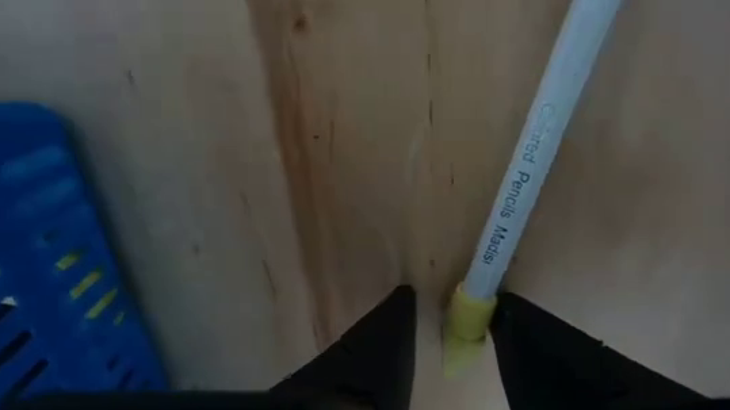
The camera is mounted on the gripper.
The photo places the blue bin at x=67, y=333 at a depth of 9 cm.
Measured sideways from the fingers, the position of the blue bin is 8 cm left.
